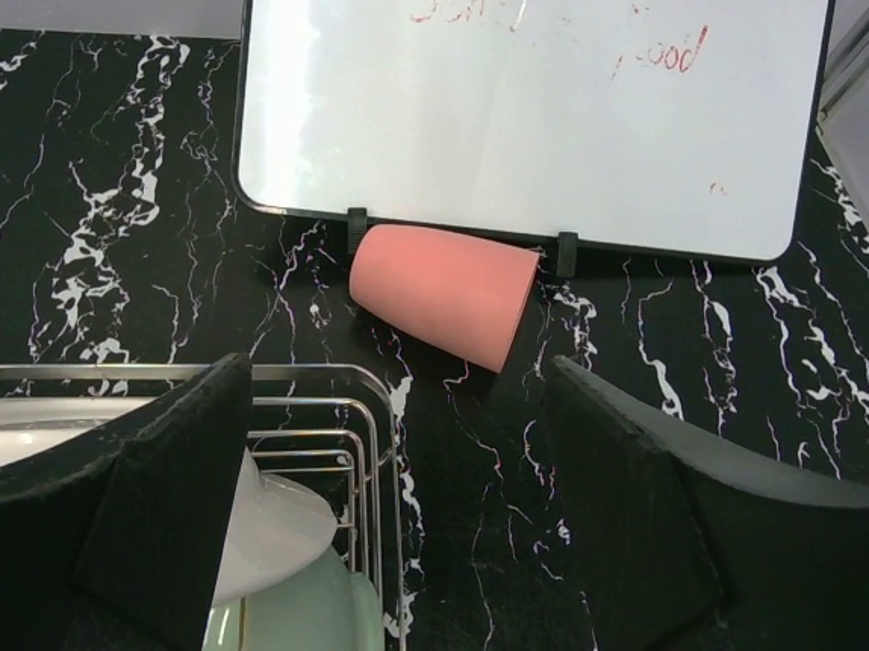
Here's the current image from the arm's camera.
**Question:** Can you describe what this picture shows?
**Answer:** A pink cup lies on its side on a black surface with white marble-like veins, between a whiteboard with faint red writing and a metal wire rack holding white and pale green dishes, with dark gripper fingers in the foreground.

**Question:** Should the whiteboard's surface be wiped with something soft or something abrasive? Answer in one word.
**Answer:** Soft

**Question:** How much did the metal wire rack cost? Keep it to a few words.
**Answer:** Can't tell from the photo.

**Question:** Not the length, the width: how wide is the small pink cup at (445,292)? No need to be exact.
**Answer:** 7 cm or so.

